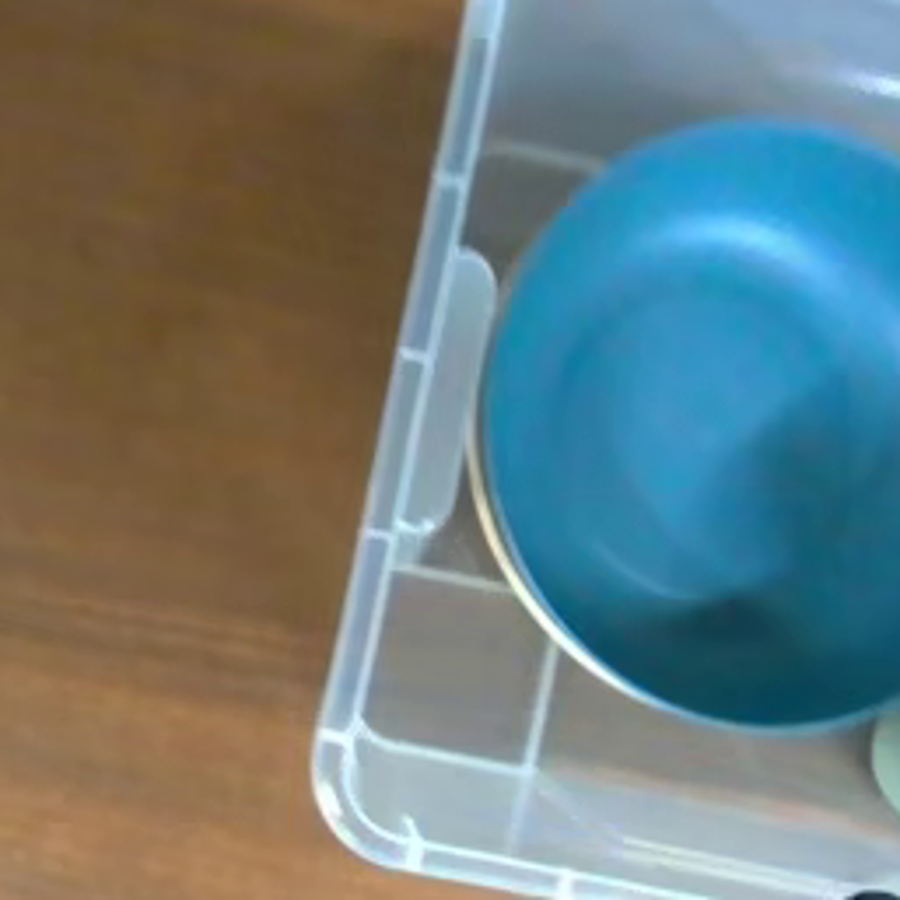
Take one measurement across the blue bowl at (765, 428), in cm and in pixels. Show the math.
True span ≈ 20.1 cm
Edge pixels: (672, 709), (860, 145)
Span in the image = √((860 − 672)² + (709 − 145)²) = 595 px
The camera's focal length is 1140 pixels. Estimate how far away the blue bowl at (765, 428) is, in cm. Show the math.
Depth = focal length × true span / span in the image = 1140 × 20.1 / 595 = 38.5 cm
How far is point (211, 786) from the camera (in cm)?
44.4
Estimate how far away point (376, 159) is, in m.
0.455
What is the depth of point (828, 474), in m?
0.427
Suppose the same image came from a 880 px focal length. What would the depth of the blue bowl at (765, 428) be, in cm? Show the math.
Depth = focal length × true span / span in the image = 880 × 20.1 / 595 = 29.7 cm
